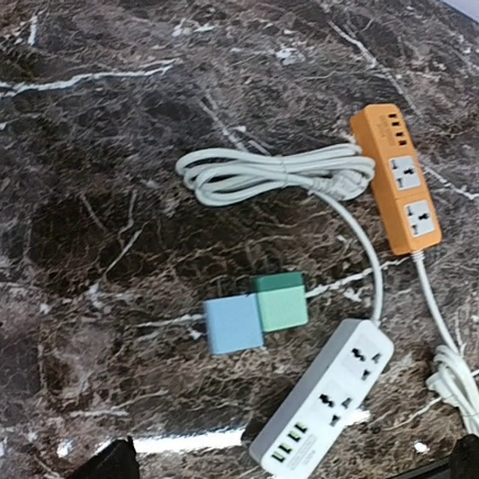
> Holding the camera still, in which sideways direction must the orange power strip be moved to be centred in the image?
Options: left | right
left
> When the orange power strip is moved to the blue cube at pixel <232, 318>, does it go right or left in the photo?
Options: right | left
left
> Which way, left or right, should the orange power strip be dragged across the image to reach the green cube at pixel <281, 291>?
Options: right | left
left
